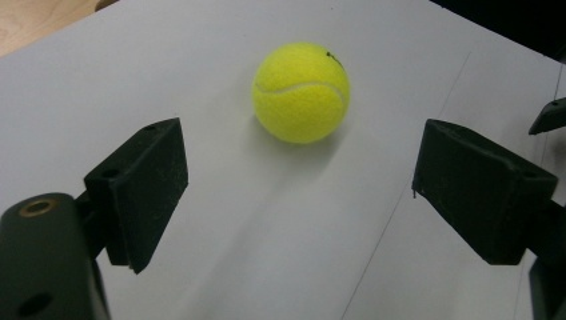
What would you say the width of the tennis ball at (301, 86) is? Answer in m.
0.061 m
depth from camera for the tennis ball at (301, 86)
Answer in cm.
16.9 cm
